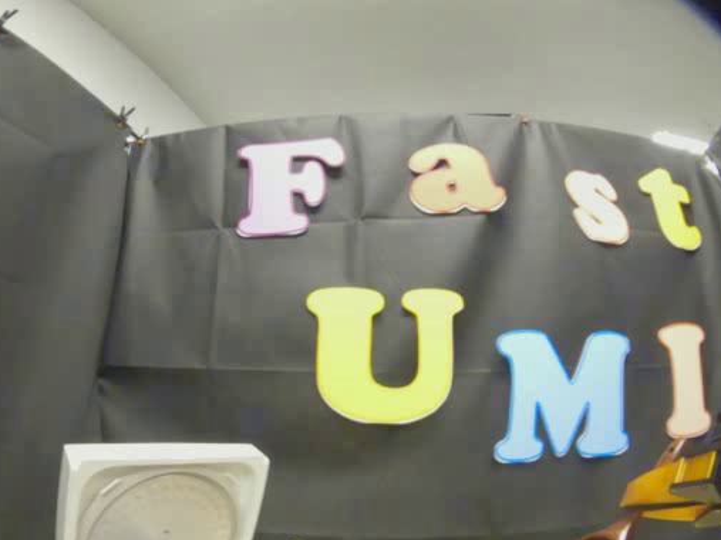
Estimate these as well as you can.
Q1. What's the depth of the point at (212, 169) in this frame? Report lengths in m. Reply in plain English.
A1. From the lens, the point at (212, 169) is about 1.361 m away.

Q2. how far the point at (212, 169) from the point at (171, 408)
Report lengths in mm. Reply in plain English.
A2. Between the point at (212, 169) and the point at (171, 408), the distance is 845 mm.

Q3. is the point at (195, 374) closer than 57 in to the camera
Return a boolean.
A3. true

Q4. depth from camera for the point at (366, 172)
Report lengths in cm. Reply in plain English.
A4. Seen from the camera, the point at (366, 172) lies at a depth of 128.6 cm.

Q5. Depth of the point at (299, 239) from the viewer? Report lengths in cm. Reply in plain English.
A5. The camera is separated from the point at (299, 239) by 119.1 cm.

